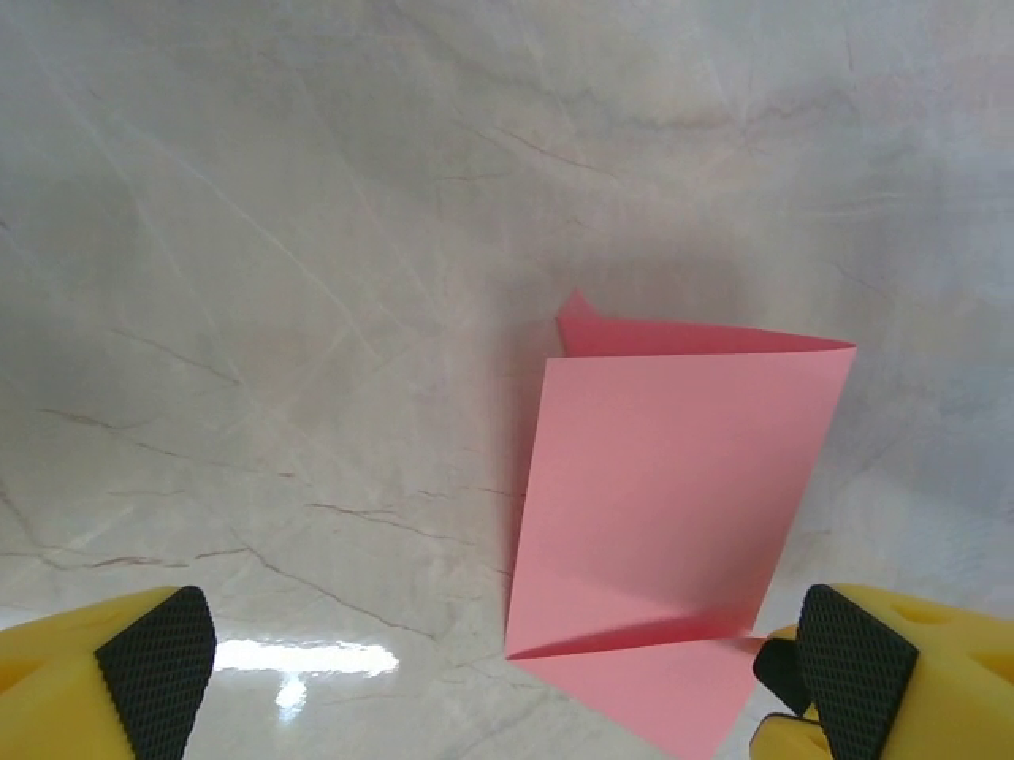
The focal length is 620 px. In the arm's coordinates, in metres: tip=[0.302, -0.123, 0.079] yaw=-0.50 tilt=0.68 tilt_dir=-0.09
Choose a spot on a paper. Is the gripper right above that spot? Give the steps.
Paper: pixel (682, 431)
Where the gripper would land: (337, 494)
Error right in the image ≈ 0.083 m
Error up in the image ≈ 0.008 m
Image right, in the arm's axes = (cos(yaw), sin(yaw)) = (cos(-0.50), sin(-0.50)) = (0.878, -0.479)
Image up, in the arm's axes = (-sin(yaw), cos(yaw)) = (0.479, 0.878)
Move = error right * image right + error up * image up = 0.083 * (0.878, -0.479) + 0.008 * (0.479, 0.878) = (0.077, -0.033) m
New position = tip + move = (0.302, -0.123) + (0.077, -0.033) = (0.379, -0.156) m
Distance to move = sqrt(0.077^2 + (-0.033)^2) = 0.084 m
Lined up (within 0.02 m)? 0.084 >= 0.02, so no
